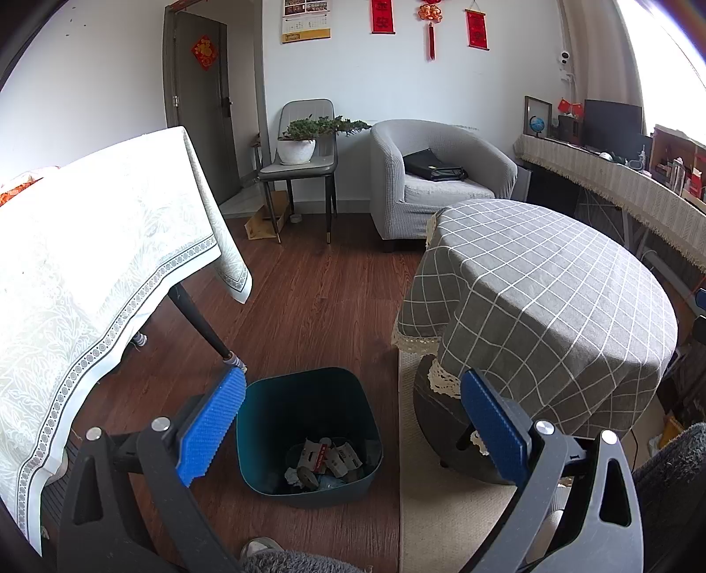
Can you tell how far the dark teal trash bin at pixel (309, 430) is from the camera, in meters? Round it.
0.59 meters.
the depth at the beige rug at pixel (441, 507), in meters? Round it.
Around 0.45 meters.
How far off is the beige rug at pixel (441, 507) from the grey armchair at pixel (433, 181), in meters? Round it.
Somewhere around 1.32 meters.
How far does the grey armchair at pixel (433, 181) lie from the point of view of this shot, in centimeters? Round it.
Maybe 122 centimeters.
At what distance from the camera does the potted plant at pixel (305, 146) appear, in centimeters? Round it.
Somewhere near 131 centimeters.
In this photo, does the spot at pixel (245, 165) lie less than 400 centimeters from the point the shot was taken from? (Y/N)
Y
